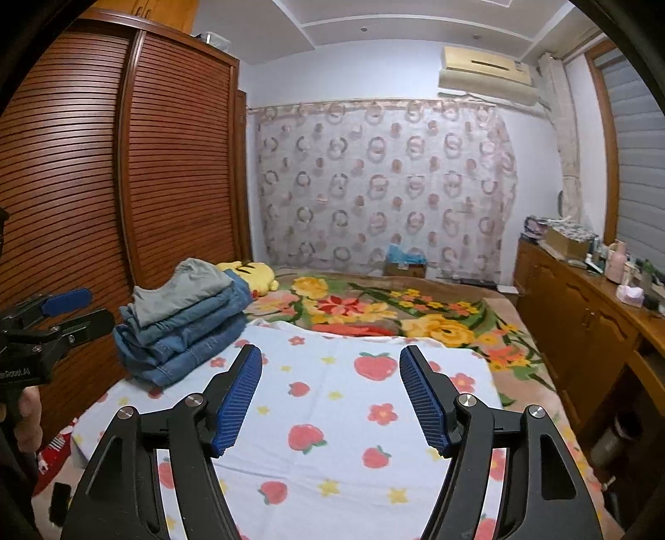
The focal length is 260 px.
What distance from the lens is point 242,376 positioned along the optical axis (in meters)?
0.10

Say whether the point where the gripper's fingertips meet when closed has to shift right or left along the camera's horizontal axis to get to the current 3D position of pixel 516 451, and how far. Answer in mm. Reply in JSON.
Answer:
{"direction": "right", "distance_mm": 63}

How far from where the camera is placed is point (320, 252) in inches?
90.33

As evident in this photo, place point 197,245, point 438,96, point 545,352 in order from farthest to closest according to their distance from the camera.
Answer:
point 438,96, point 545,352, point 197,245

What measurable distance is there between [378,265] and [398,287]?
0.80 metres

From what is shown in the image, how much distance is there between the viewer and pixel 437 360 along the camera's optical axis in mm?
468

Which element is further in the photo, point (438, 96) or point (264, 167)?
point (264, 167)

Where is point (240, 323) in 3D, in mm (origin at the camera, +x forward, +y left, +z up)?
(490, 173, -76)

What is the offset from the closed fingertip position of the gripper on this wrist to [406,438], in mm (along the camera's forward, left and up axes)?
(178, -107, -178)

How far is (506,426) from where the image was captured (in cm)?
6.5

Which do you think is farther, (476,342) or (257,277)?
(257,277)

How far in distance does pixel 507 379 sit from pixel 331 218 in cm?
182.3

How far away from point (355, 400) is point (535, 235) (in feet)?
6.54

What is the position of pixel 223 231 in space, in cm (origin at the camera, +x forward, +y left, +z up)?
(122.7, 53.4, 27.3)

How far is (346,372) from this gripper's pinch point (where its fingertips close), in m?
0.35

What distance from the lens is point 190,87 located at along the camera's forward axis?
76.6 centimetres

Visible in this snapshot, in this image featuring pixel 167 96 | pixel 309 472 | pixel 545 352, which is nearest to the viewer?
pixel 309 472

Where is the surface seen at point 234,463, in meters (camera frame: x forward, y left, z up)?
(0.274, 0.127, -0.240)

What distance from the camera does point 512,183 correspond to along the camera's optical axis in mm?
1609

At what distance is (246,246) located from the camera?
145.6 cm

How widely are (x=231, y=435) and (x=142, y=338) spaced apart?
305 millimetres

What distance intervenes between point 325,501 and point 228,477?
0.420ft

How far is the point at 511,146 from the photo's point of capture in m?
1.50

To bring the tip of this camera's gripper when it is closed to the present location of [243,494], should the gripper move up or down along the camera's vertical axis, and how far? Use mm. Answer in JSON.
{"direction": "down", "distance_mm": 221}

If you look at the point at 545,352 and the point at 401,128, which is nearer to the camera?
the point at 545,352

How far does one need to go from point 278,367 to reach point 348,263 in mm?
1847

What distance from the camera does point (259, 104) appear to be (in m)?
1.93
